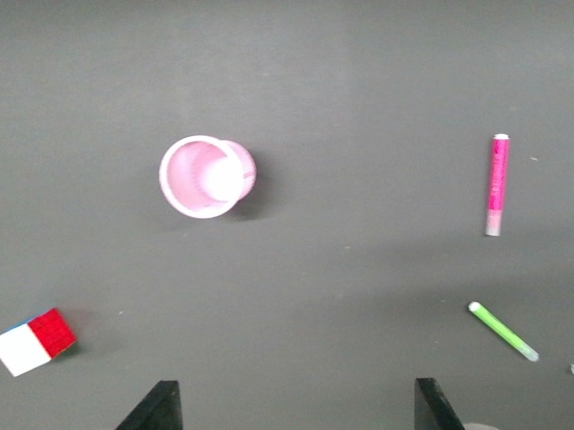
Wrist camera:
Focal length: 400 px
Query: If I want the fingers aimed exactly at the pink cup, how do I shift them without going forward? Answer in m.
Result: Shift 0.144 m to the left and 0.137 m up.
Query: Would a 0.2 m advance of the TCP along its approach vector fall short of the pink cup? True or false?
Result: True.
